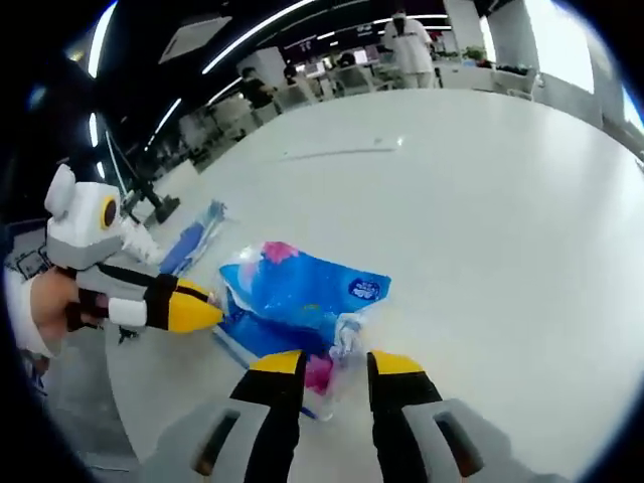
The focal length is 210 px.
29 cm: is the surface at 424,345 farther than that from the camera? No.
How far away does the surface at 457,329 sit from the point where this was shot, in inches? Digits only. 4.6
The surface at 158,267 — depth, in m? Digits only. 0.294
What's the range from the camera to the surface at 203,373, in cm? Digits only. 14.7
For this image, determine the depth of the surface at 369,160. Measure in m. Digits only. 0.288
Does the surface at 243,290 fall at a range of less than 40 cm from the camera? Yes.
